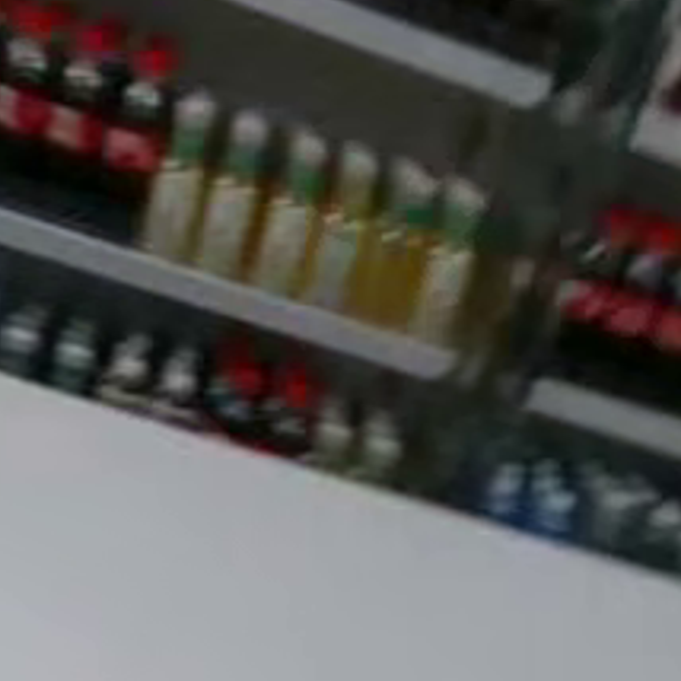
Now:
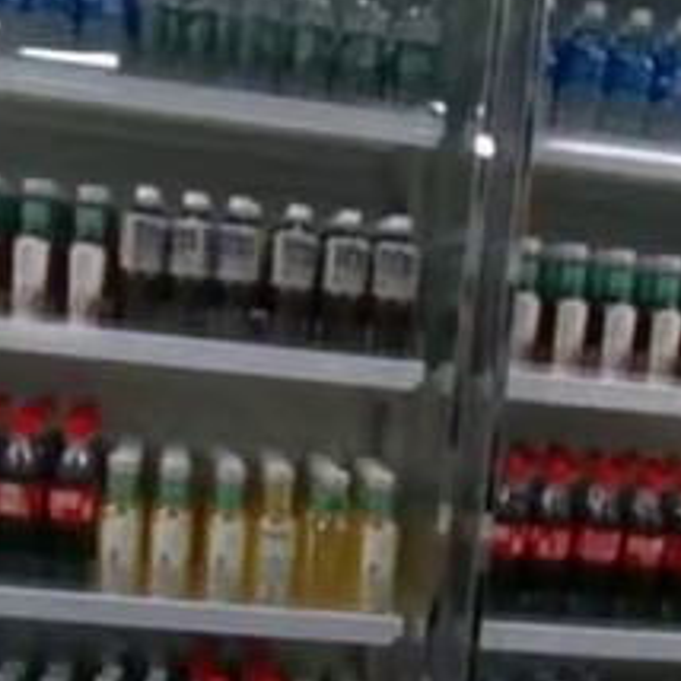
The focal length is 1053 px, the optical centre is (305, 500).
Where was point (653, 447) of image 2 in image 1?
out of view
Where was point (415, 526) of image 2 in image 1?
[492, 261]
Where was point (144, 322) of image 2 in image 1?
out of view
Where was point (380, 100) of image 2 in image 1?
out of view
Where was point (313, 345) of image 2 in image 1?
[432, 26]
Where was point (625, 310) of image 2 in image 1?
out of view
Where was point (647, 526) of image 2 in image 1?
out of view
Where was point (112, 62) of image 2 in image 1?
out of view
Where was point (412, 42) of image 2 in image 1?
out of view
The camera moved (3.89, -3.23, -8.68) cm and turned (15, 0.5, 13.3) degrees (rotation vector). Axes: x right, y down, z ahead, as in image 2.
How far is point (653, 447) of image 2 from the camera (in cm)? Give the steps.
Match in image 1: out of view, so can't triangulate
Depth ≈ 185.5 cm
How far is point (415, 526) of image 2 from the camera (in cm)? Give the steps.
Match in image 1: (492, 261)
Lens distortion: small
Corrected for the turn = (492, 261) rotated by (-15, -0.5, -13.3) degrees = (451, 504)
Shift in x = 451 - 415 = 36 px
Pixels from centre = 451 - 305 = 146 px
Depth = (focal length * move right - pixels from centre * move ahead) / shift = (1053 * 3.89 - 146 * (-8.68)) / 36 = (4096.17 - (-1267.28)) / 36 = 5363.45 / 36 = 149.0 cm
